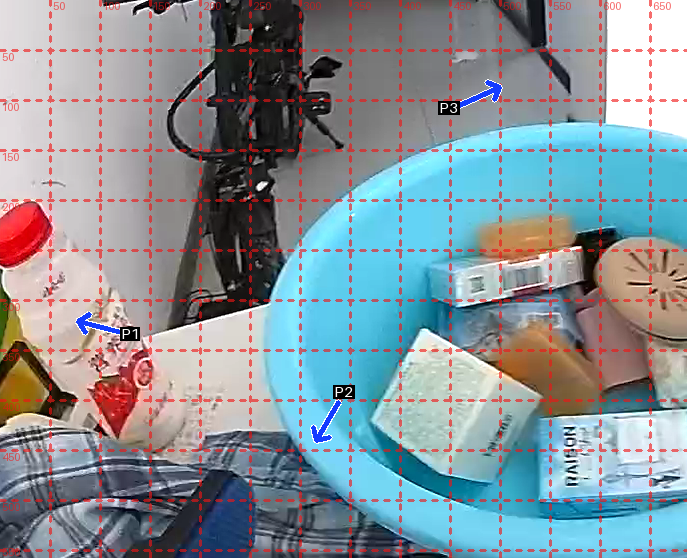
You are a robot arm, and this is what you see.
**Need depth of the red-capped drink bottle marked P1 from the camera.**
34.3 centimetres.

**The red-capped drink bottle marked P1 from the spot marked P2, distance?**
18.4 centimetres.

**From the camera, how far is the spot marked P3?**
221.2 centimetres.

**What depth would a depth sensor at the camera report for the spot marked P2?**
24.1 centimetres.

